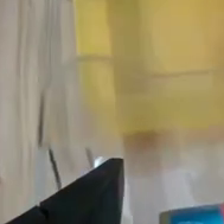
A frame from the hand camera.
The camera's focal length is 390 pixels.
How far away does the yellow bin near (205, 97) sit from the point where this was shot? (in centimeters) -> Depth: 27.2 centimeters.
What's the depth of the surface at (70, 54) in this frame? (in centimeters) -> The depth is 35.3 centimeters.
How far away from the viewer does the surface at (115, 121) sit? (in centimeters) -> Approximately 29.7 centimeters.
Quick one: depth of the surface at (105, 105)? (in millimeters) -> Depth: 278 millimeters.
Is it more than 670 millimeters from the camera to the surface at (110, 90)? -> no
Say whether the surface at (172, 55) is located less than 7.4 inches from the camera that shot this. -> no
